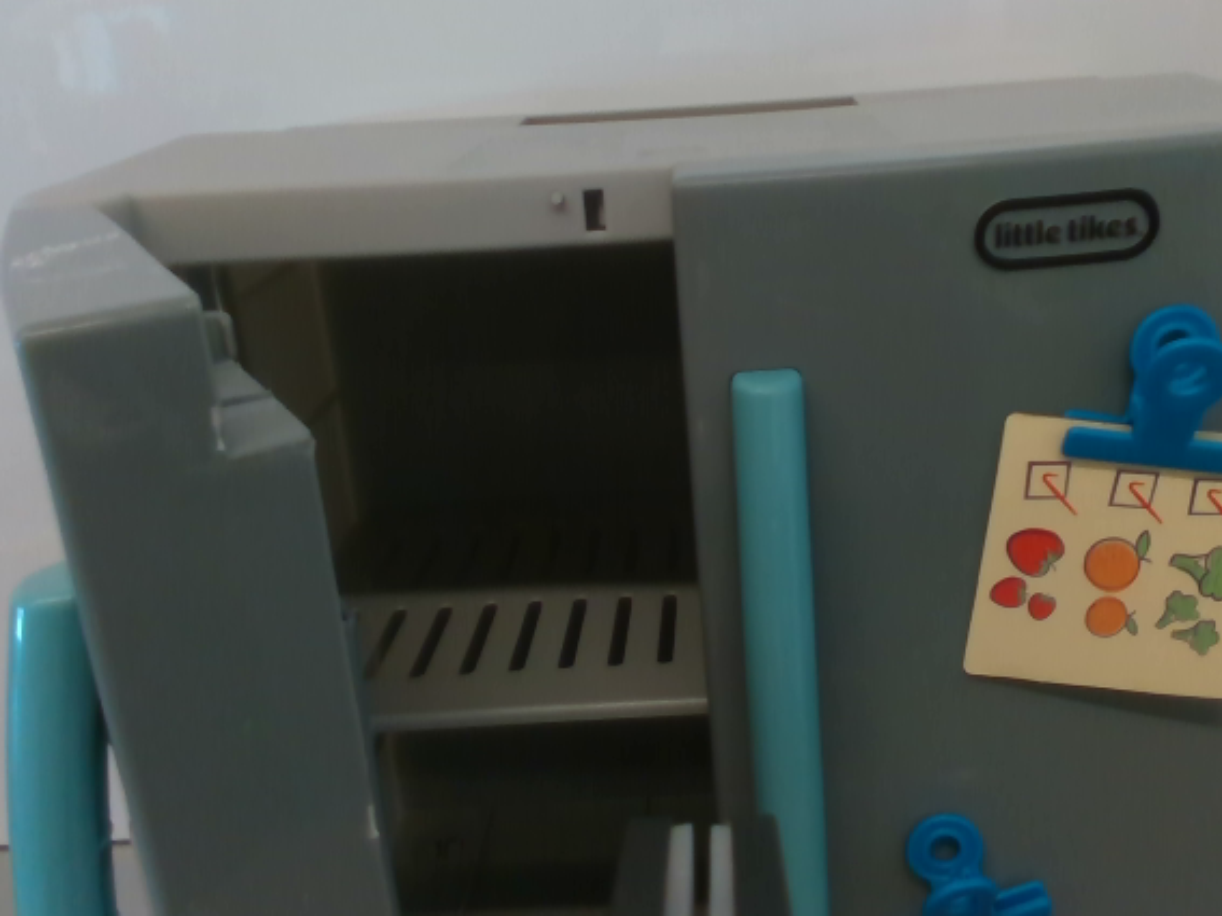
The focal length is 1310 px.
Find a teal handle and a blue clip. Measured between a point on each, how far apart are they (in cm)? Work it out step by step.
Teal handle: pixel (768, 397), depth ≈ 31.7 cm
Blue clip: pixel (1179, 356), depth ≈ 31.4 cm
Gap in the image plane ≈ 9.8 cm
Depth gap = 31.7 - 31.4 = 0.3 cm
Total distance = √(gap in the image plane² + depth gap²) = √(9.8² + 0.3²) = 9.8 cm
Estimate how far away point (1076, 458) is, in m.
0.328
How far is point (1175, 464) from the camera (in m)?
0.325
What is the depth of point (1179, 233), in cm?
31.7
